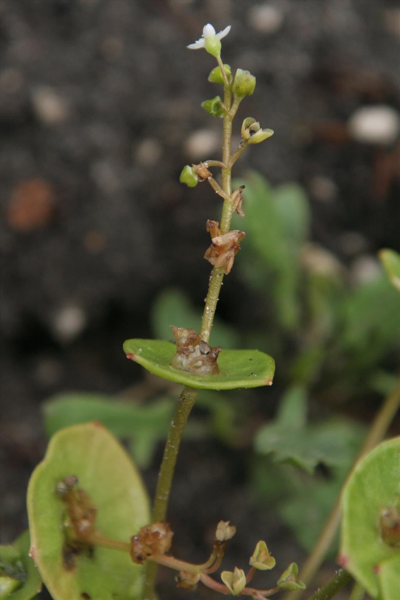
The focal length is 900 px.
**Please compute the straight-line distance between the white flower at (209, 34) and the green stem at (224, 219). Measure in cm. Digits only.**
2.5

**Check the length of the fused leaf disc at (227, 362). Measure in cm. Digits only.**
1.9

**What's the range from the camera to the white flower at (209, 34)? Measure in cm. Digits only.**
12.0

